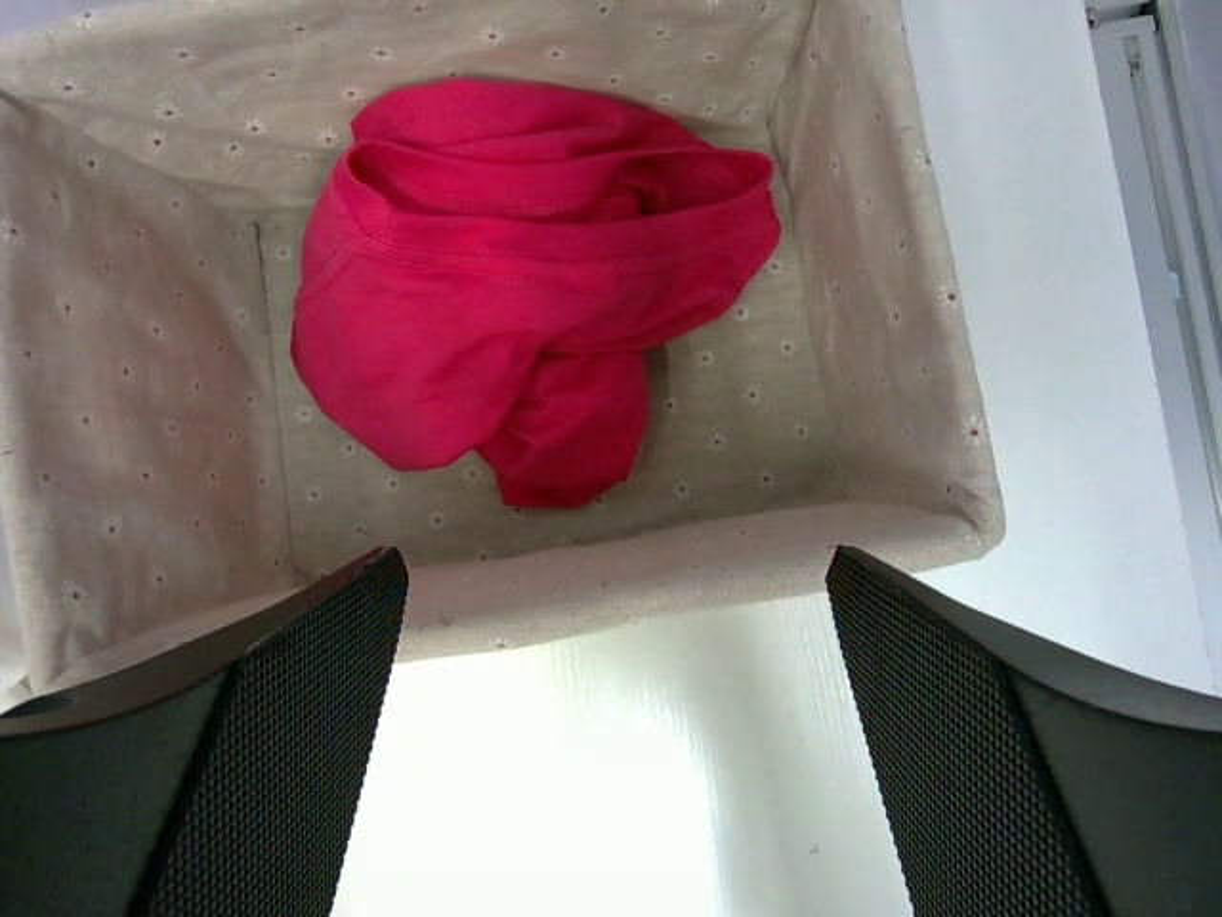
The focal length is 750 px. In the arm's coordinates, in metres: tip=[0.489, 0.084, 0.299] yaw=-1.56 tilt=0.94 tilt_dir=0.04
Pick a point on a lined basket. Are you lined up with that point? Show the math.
Lined basket: at (898, 287)
Going straight down, the gripper lands at: (636, 537)
Offset right in the picture ≈ 0.103 m
Offset up in the picture ≈ 0.096 m
Picture right, in the arm's axes = (cos(yaw), sin(yaw)) = (cos(-1.56), sin(-1.56)) = (0.011, -1.000)
Picture up, in the arm's axes = (-sin(yaw), cos(yaw)) = (1.000, 0.011)
Move = offset right · picture right + offset up · picture up = 0.103 · (0.011, -1.000) + 0.096 · (1.000, 0.011) = (0.097, -0.102) m
Goal = tip + move = (0.489, 0.084) + (0.097, -0.102) = (0.586, -0.018) m
Distance to move = √(0.097² + (-0.102)²) = 0.141 m
Lined up (within 0.02 m)? 0.141 ≥ 0.02, so no
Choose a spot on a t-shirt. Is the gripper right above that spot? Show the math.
T-shirt: at (516, 327)
Going straight down, the gripper lands at: (636, 537)
Offset right in the picture ≈ -0.054 m
Offset up in the picture ≈ 0.098 m
Picture right, in the arm's axes = (cos(yaw), sin(yaw)) = (cos(-1.56), sin(-1.56)) = (0.011, -1.000)
Picture up, in the arm's axes = (-sin(yaw), cos(yaw)) = (1.000, 0.011)
Move = offset right · picture right + offset up · picture up = -0.054 · (0.011, -1.000) + 0.098 · (1.000, 0.011) = (0.097, 0.055) m
Goal = tip + move = (0.489, 0.084) + (0.097, 0.055) = (0.586, 0.139) m
Distance to move = √(0.097² + 0.055²) = 0.112 m
Lined up (within 0.02 m)? 0.112 ≥ 0.02, so no
